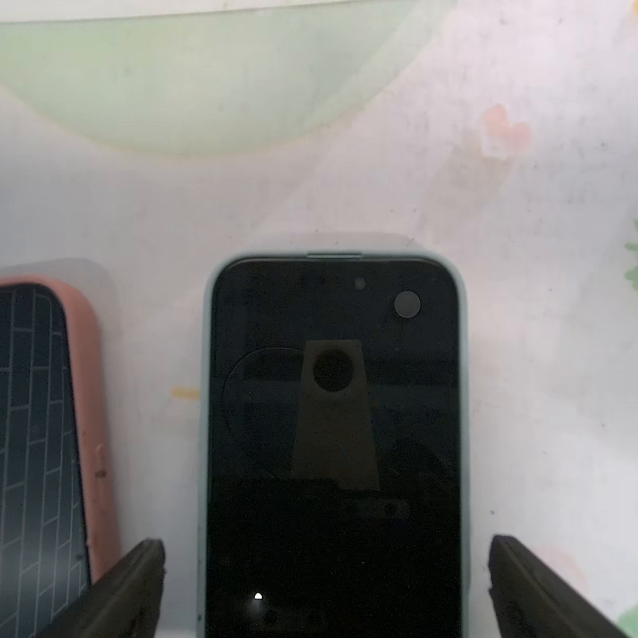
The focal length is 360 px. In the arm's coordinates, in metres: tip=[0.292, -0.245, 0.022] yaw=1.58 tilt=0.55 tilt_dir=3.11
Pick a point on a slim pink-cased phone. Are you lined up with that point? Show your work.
Slim pink-cased phone: pixel (81, 320)
Going straight down, the gripper lands at: (326, 541)
Error right in the image: about -0.069 m
Error up in the image: about 0.057 m
Image right, in the arm's axes = (cos(yaw), sin(yaw)) = (cos(1.58), sin(1.58)) = (-0.009, 1.000)
Image up, in the arm's axes = (-sin(yaw), cos(yaw)) = (-1.000, -0.009)
Move = error right * image right + error up * image up = -0.069 * (-0.009, 1.000) + 0.057 * (-1.000, -0.009) = (-0.056, -0.070) m
Target = tip + move = (0.292, -0.245) + (-0.056, -0.070) = (0.236, -0.315) m
Distance to move = sqrt((-0.056)^2 + (-0.070)^2) = 0.090 m
Lined up (within 0.02 m)? 0.090 >= 0.02, so no
